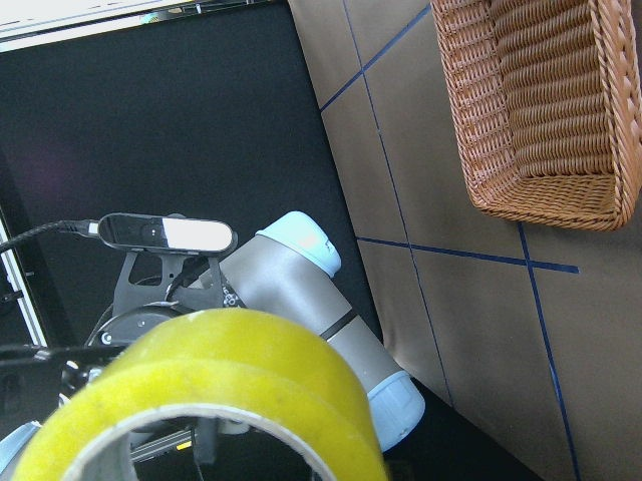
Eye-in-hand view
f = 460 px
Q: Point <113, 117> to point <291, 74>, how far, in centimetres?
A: It's about 53.0 centimetres.
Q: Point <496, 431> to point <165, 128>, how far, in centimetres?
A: It's about 115.2 centimetres.
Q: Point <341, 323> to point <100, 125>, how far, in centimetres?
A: It's about 115.8 centimetres.
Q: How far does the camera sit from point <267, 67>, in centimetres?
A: 139.2 centimetres.
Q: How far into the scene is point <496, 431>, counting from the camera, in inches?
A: That's 36.3 inches.
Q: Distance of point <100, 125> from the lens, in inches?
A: The camera is 51.8 inches from point <100, 125>.
